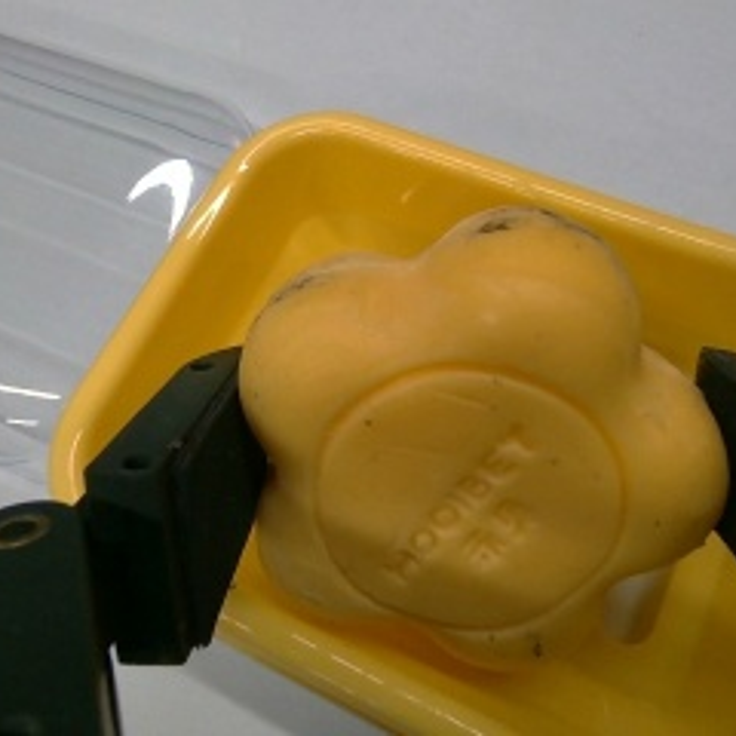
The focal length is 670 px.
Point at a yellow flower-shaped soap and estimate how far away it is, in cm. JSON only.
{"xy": [489, 437], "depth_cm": 7.2}
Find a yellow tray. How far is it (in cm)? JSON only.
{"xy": [335, 185], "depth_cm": 13.7}
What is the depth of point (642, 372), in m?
0.076
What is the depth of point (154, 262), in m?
0.164
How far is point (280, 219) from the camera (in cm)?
13.6
